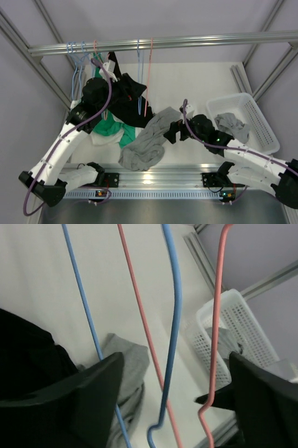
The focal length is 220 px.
Input: Where does the dark mass at (21, 362) sit laterally compared with the fingertips?
Output: Left 231 millimetres.
Input: What is the depth gap between the gripper fingertips and the dark mass at (21, 362), along the approach direction only?
Output: 85 millimetres.
